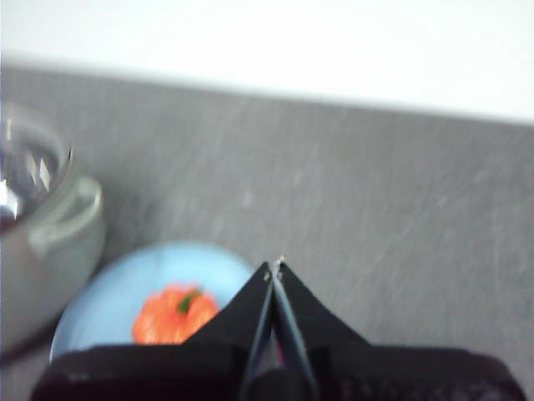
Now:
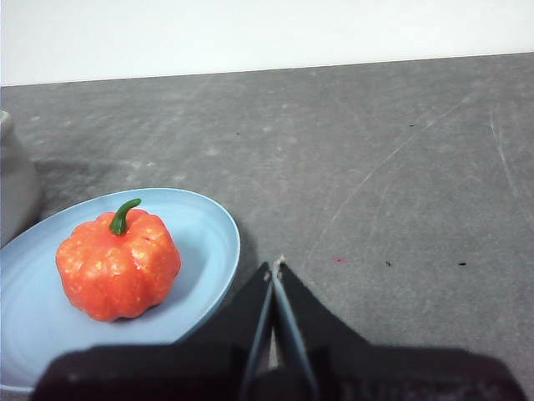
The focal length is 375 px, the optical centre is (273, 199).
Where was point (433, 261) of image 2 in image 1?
hidden
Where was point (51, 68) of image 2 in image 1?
[94, 63]
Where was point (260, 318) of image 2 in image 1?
on the gripper
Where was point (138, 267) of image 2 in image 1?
hidden
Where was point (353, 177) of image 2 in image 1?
[371, 250]
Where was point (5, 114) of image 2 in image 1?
[95, 195]
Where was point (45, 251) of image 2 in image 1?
[111, 295]
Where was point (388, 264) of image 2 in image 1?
hidden
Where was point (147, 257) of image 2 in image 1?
hidden
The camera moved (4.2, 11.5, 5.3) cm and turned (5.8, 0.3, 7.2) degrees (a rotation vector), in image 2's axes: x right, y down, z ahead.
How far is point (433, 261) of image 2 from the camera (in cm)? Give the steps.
Match in image 1: hidden, so can't triangulate
Depth ≈ 28.7 cm
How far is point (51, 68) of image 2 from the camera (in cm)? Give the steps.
Match in image 1: (94, 63)
Lens distortion: small
Without the rotation = (94, 63) rotated by (-5.8, -0.3, -7.2) degrees = (84, 127)
Shift in y = 127 − 68 = 59 px
Pixels from centre = 127 − 199 = -72 px
Depth = (focal length × move down − pixels from centre × move ahead) ÷ shift = (375 × 11.5 − (-72) × 5.3) ÷ 59 = (4312.5 − (-381.6)) ÷ 59 = 4694.1 ÷ 59 = 79.6 cm
